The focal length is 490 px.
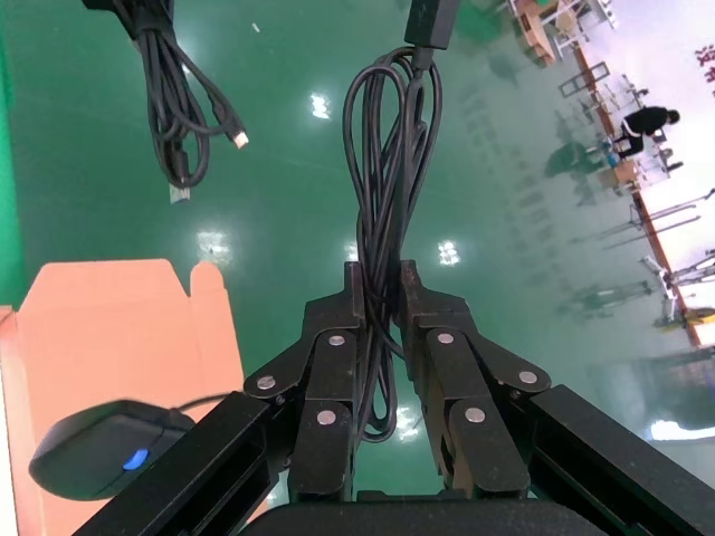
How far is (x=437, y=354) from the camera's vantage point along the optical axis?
108 mm

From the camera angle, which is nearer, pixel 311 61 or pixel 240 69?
pixel 240 69

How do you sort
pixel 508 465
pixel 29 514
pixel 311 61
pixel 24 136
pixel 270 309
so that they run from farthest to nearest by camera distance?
pixel 311 61, pixel 270 309, pixel 24 136, pixel 29 514, pixel 508 465

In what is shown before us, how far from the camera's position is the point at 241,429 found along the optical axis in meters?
0.087

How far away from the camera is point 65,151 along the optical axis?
590 mm

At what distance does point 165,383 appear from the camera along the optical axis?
1.740ft

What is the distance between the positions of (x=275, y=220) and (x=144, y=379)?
1.220 feet

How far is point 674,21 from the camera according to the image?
147.16 inches

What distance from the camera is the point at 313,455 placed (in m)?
0.080

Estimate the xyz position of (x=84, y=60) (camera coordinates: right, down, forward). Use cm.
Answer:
(-36.8, -27.9, 64.9)

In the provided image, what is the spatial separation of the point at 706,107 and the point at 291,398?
4.637 meters

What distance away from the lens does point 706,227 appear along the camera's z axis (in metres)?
3.760

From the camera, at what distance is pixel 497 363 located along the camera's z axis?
0.351 ft

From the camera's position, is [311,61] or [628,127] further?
[628,127]

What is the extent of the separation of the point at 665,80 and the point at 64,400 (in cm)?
457.2

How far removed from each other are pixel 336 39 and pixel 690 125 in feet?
12.207

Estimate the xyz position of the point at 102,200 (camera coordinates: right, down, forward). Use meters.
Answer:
(-0.320, -0.084, 0.603)

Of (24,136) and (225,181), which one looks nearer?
(24,136)

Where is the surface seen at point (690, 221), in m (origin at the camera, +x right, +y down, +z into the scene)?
(2.599, -0.360, 3.809)

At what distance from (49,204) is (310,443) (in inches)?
23.52

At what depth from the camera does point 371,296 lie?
14.9 centimetres

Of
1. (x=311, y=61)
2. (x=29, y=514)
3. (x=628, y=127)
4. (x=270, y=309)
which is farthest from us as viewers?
(x=628, y=127)

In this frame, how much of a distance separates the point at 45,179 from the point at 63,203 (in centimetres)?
3.4
